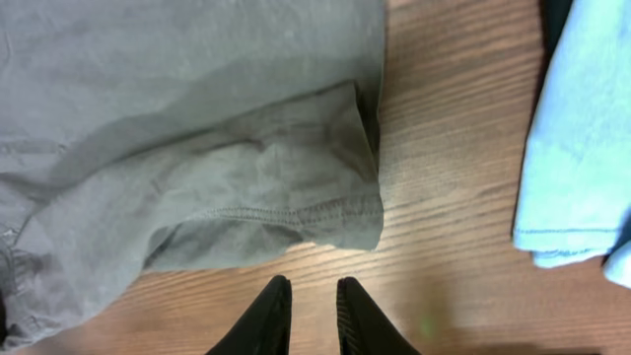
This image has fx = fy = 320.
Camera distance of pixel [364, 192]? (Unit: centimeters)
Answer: Depth: 21.4 cm.
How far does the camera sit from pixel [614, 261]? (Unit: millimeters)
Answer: The camera is 228 mm from pixel [614, 261].
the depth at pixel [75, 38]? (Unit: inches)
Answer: Depth: 8.6 in.
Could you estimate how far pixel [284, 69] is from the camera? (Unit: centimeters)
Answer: 20.6 cm, roughly.
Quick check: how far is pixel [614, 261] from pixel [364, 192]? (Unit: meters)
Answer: roughly 0.190 m
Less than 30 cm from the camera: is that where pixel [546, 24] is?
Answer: Yes
